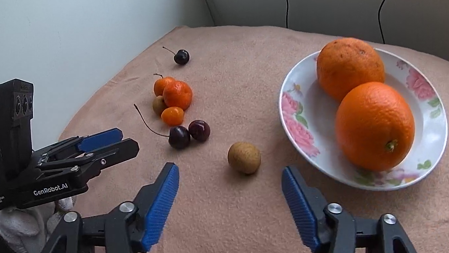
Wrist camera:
Considering the gripper fingers open to 1 centimetre, is the small brown fruit near [243, 157] narrow enough to fit between them? Yes or no?
No.
On the image's horizontal axis, does the small brown fruit near [243, 157] fall left or right of the orange fruit near [374, 124]?
Left.
If the robot picked up the orange fruit near [374, 124] and set it down at the flowered plate near [308, 112], would the object move farther from the camera or closer to the camera?
Farther.
vertically in the picture, does the flowered plate near [308, 112] go down or up to reach the small brown fruit near [243, 157]?
Down.
Taking the small brown fruit near [243, 157] as the reference, is the orange fruit near [374, 124] farther or closer from the camera's point of view?
Closer.
